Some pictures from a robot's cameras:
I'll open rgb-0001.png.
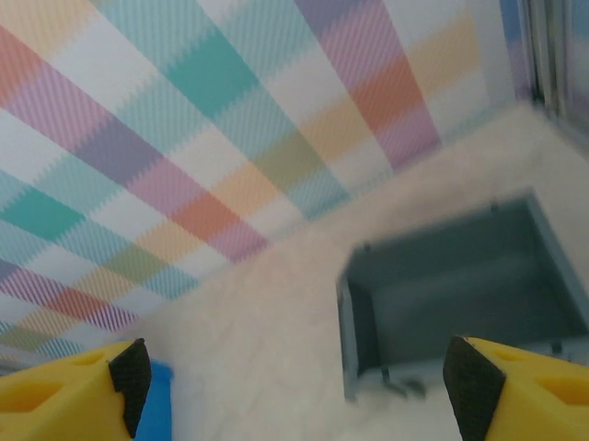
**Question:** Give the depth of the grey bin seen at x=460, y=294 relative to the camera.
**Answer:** 443 millimeters

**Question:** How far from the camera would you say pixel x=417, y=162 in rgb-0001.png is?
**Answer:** 588 millimeters

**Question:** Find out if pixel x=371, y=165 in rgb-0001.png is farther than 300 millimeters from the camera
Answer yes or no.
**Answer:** Yes

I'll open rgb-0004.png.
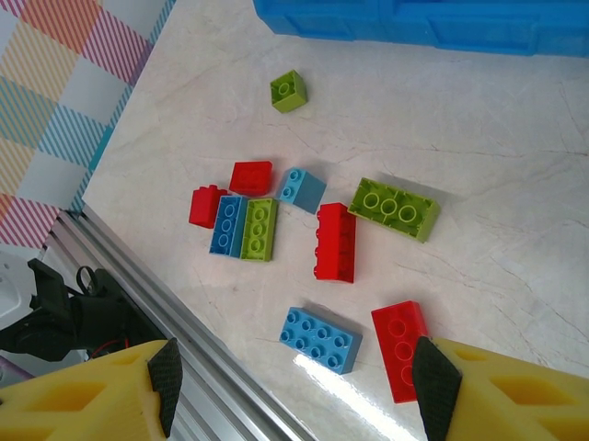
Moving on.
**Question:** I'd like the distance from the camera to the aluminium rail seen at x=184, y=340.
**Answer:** 404 millimeters

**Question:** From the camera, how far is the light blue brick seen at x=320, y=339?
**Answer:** 286 millimeters

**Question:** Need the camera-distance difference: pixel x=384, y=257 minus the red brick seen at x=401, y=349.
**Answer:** 44 millimeters

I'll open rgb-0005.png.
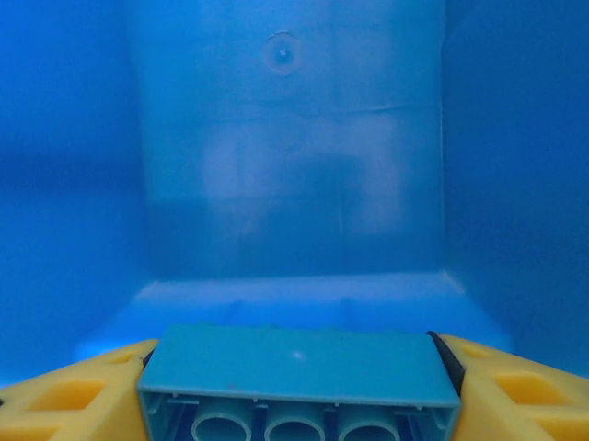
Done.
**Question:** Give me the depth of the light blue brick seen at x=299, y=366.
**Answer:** 73 millimeters

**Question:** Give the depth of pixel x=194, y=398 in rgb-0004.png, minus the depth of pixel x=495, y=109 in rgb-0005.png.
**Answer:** 269 millimeters

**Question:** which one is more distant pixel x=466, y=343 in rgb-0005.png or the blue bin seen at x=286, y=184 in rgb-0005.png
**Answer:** The blue bin seen at x=286, y=184 in rgb-0005.png

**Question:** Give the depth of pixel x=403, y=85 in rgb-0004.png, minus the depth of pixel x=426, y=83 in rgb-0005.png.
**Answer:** 182 millimeters

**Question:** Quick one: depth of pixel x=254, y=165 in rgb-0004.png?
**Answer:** 375 millimeters

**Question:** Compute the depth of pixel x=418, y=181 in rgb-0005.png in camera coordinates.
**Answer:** 148 millimeters

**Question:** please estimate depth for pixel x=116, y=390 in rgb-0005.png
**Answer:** 67 millimeters

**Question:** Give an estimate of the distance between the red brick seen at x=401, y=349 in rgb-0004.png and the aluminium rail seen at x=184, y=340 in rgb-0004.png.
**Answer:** 252 millimeters

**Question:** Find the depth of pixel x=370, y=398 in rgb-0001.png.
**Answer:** 439 millimeters

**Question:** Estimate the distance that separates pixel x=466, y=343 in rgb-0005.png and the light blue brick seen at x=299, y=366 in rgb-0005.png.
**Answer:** 41 millimeters

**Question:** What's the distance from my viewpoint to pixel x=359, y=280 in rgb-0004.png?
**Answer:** 304 millimeters

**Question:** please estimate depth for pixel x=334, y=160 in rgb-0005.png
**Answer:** 150 millimeters

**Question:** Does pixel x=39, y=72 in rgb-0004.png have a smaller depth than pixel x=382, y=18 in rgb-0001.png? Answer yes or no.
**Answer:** No

